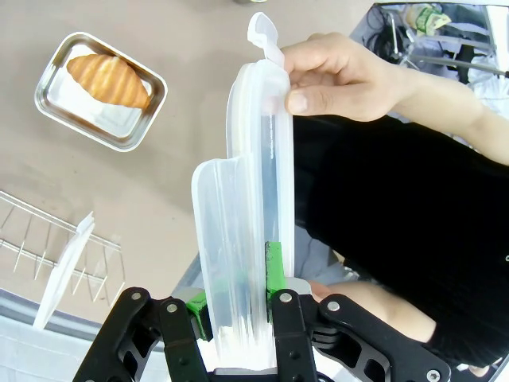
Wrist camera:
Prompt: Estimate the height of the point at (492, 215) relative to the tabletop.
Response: 0.422 m

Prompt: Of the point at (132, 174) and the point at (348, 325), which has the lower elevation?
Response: the point at (132, 174)

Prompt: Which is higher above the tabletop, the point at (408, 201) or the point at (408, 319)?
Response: the point at (408, 319)

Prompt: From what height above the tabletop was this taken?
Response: 0.490 m

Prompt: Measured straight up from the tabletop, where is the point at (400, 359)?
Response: 0.477 m

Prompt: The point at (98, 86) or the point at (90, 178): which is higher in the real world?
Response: the point at (98, 86)

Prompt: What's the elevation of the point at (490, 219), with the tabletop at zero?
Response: 0.421 m

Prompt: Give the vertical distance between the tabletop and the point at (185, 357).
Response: 0.438 m

